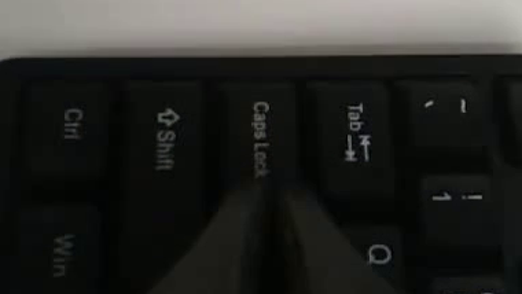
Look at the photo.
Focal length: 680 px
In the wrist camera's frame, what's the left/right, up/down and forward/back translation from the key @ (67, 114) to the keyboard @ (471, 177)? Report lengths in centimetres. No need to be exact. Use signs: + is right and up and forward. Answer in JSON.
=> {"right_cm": 8, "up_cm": -1, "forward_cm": 0}
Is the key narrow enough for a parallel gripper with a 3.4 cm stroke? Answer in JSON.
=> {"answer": true}
